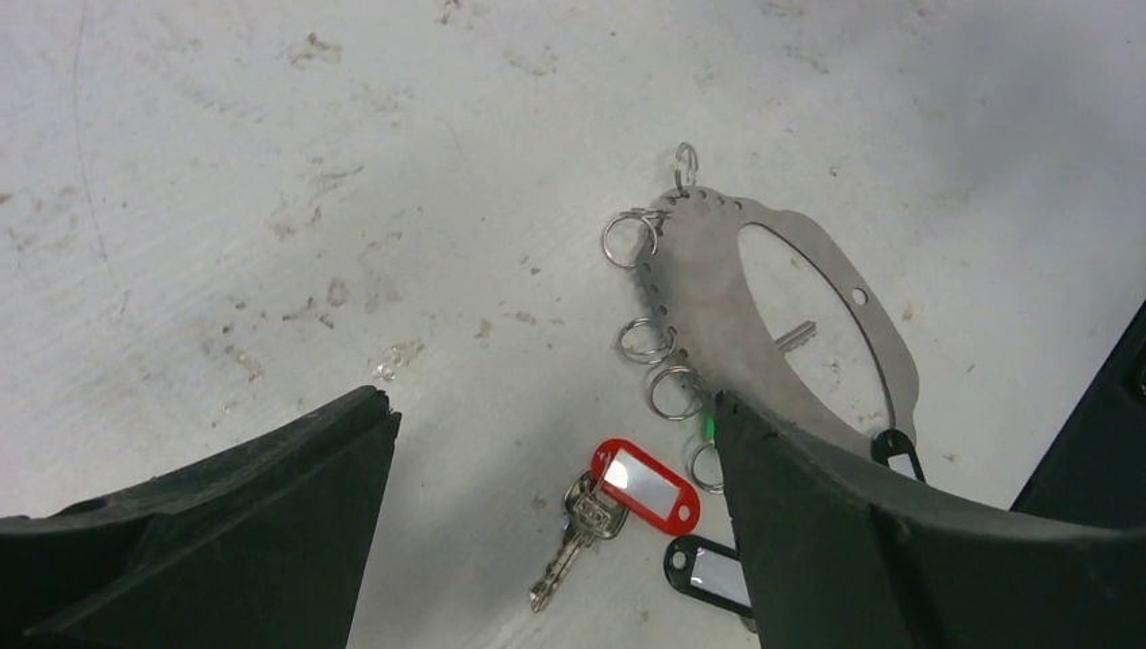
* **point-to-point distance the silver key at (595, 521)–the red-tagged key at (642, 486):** 2.3 cm
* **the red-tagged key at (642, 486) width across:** 2.2 cm
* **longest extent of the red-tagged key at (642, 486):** 4.8 cm
